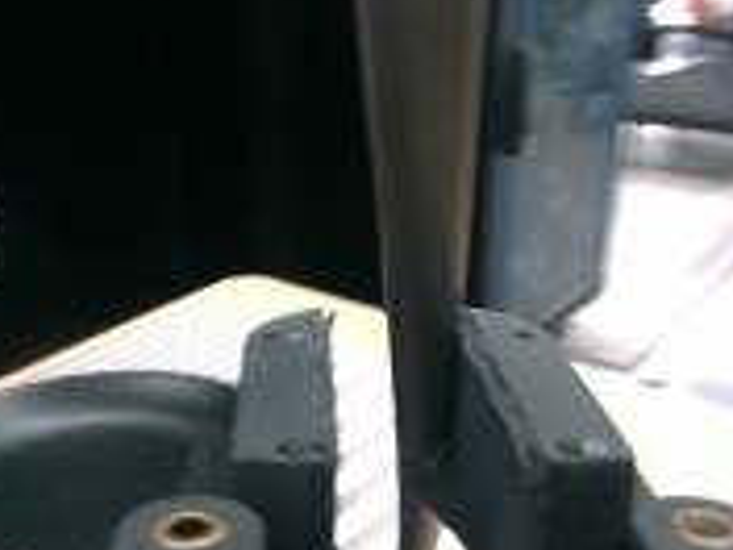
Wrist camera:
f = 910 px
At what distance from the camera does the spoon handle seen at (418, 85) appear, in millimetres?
79 mm
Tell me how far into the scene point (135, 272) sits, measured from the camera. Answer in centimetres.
150.8 cm
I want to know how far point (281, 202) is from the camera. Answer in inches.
62.7 in
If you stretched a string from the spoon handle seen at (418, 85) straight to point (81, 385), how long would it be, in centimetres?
43.5 cm
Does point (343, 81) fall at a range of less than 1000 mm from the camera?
no
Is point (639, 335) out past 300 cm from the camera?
no
